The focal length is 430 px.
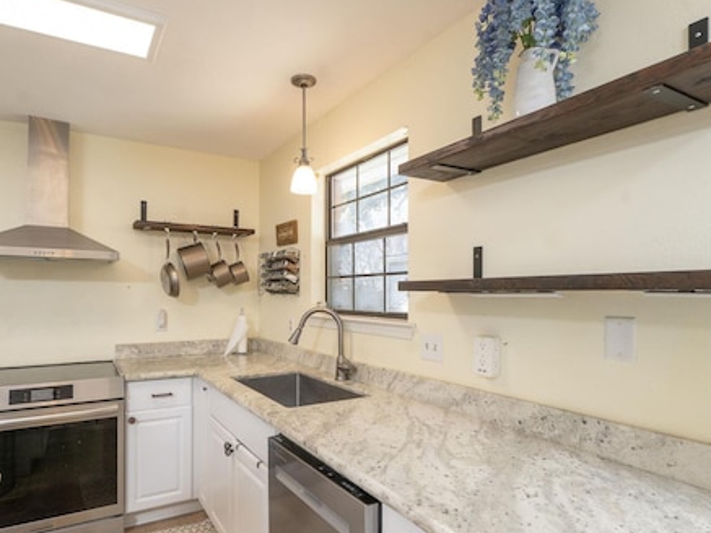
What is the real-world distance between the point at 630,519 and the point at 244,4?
1874 mm

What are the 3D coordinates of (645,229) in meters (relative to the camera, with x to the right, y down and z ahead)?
(0.73, -0.09, 1.19)

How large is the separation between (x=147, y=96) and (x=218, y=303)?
57.9 inches

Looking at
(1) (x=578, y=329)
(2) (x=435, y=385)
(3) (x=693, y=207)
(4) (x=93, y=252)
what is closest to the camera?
(3) (x=693, y=207)

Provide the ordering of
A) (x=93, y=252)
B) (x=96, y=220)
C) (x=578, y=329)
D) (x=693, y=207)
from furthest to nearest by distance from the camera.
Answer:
(x=96, y=220) > (x=93, y=252) > (x=578, y=329) > (x=693, y=207)

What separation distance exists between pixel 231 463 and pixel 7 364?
1652 mm

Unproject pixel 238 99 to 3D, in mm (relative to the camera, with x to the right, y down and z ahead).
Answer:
(-645, -898, 2320)

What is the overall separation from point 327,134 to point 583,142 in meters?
1.49

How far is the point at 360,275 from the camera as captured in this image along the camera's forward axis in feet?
7.85

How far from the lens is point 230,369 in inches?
93.5

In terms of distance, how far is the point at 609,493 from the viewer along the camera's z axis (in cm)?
100

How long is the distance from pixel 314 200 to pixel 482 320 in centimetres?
139

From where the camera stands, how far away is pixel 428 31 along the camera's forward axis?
1.80 meters

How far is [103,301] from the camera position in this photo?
8.85ft

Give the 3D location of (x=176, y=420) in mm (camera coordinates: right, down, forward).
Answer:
(-1030, 882, 2334)

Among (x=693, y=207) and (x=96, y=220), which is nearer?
(x=693, y=207)

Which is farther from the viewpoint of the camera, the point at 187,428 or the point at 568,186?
the point at 187,428

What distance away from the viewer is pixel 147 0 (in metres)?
1.54

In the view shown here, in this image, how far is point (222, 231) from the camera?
9.65ft

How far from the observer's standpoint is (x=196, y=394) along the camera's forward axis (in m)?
2.38

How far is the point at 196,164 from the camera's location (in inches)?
122

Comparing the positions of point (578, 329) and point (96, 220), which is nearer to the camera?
point (578, 329)

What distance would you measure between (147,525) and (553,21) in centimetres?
291
